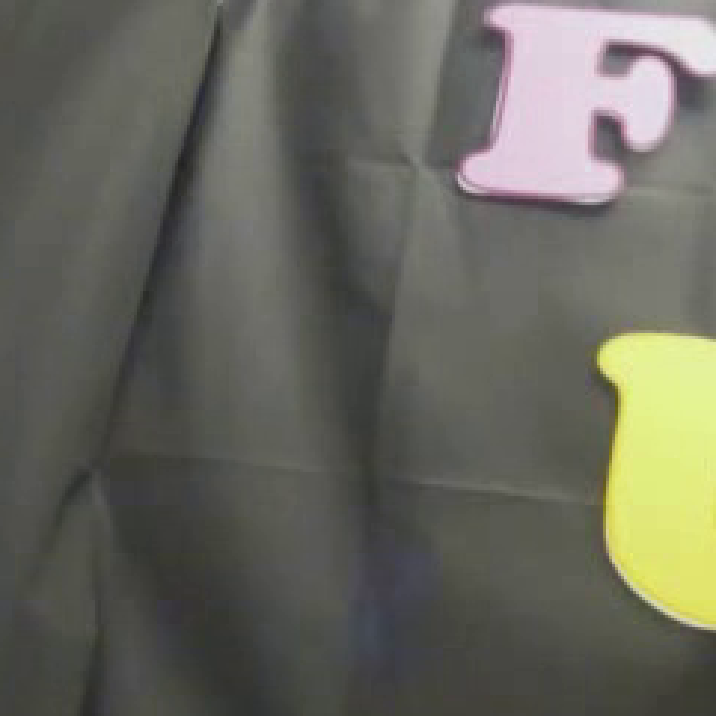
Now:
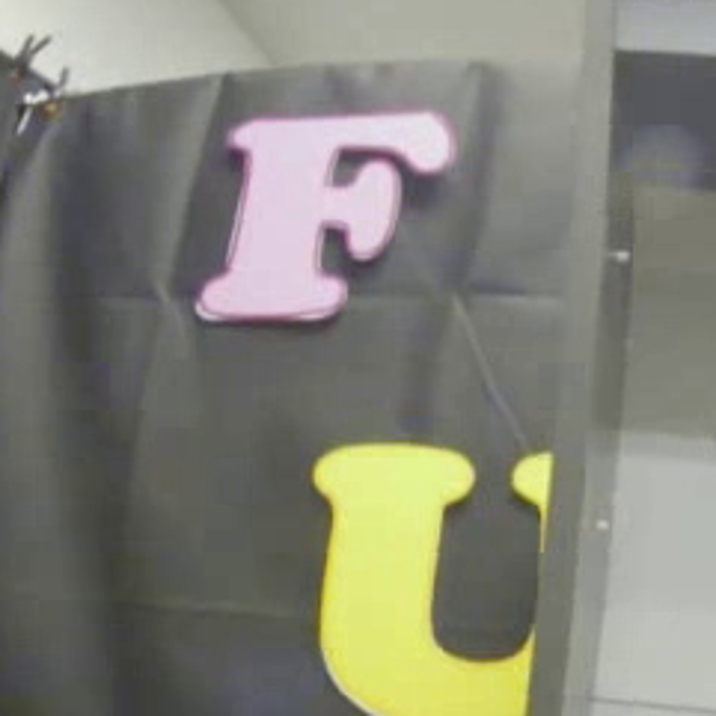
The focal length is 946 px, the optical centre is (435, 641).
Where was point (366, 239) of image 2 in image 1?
[644, 131]
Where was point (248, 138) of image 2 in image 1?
[506, 19]
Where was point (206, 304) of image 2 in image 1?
[469, 177]
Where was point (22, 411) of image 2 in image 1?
[257, 271]
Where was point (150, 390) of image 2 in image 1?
[408, 259]
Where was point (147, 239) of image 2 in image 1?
[395, 107]
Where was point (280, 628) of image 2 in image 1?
[560, 514]
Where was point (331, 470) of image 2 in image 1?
[617, 356]
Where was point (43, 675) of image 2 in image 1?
[278, 557]
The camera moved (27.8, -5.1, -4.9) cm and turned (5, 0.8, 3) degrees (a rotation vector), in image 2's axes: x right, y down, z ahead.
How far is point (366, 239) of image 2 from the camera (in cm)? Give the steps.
Same point in image 1: (644, 131)
Lens distortion: too large to triangulate
Depth ≈ 107.4 cm
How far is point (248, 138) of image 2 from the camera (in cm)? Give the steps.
Same point in image 1: (506, 19)
Lens distortion: too large to triangulate
Depth ≈ 111.8 cm
